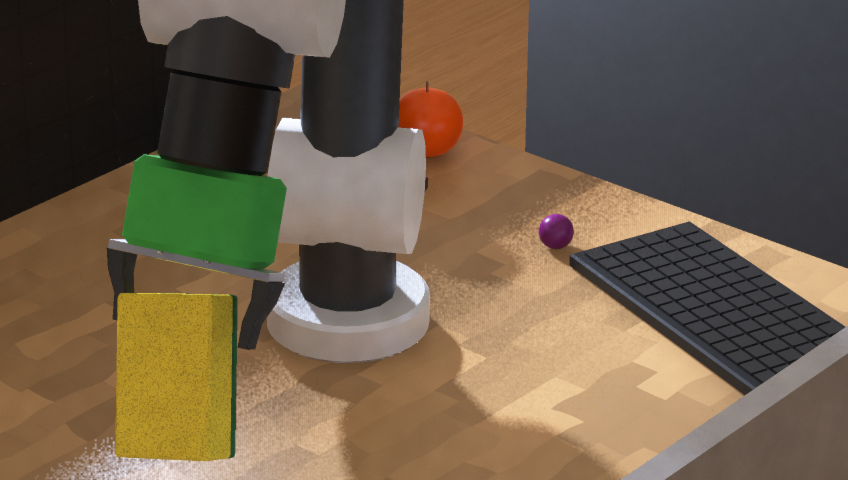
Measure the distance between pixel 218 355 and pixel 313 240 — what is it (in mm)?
533

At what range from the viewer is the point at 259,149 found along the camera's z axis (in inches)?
70.22

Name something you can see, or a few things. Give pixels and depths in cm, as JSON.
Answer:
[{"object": "ball", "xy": [556, 231], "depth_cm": 250.3}]

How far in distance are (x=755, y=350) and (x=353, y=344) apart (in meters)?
0.331

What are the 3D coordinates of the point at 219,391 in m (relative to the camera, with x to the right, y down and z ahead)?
(-0.130, 0.096, 1.794)

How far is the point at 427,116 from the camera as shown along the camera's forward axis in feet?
8.690

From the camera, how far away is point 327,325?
2.325 meters

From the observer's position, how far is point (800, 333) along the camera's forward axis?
235.6 cm

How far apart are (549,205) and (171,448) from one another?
0.869 m

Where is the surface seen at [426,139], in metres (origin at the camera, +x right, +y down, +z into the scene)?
(0.002, -0.094, 2.653)

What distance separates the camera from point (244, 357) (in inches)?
92.38

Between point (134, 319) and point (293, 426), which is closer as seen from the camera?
point (134, 319)

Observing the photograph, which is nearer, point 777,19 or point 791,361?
point 791,361

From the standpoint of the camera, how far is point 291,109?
278.2cm

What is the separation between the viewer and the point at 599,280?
96.53 inches

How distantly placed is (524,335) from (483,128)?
7.977 feet

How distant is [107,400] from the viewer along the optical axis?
2.283 m

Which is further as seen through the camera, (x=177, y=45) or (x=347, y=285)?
(x=347, y=285)
